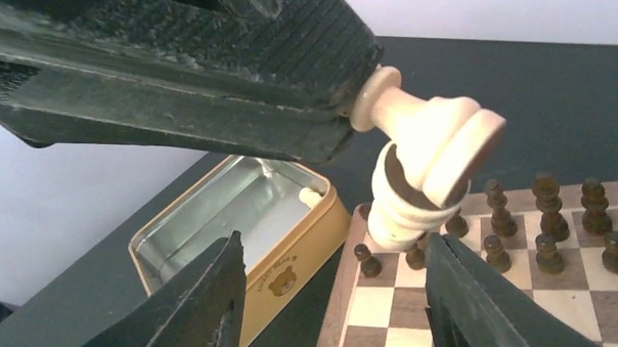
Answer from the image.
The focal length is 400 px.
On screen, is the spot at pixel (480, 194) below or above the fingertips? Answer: above
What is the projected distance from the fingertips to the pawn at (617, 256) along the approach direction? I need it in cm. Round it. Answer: approximately 10 cm
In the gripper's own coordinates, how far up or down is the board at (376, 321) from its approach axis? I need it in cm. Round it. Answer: down by 18 cm
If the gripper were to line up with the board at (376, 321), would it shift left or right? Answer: right
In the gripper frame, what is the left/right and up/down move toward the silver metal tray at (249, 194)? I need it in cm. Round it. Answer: left by 10 cm, then down by 23 cm
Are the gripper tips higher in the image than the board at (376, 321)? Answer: yes
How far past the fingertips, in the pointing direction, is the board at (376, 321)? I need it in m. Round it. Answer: approximately 0.12 m
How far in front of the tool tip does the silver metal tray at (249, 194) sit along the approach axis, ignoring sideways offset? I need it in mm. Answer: approximately 338 mm
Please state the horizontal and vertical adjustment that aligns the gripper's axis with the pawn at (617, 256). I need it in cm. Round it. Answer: right by 17 cm, then down by 10 cm
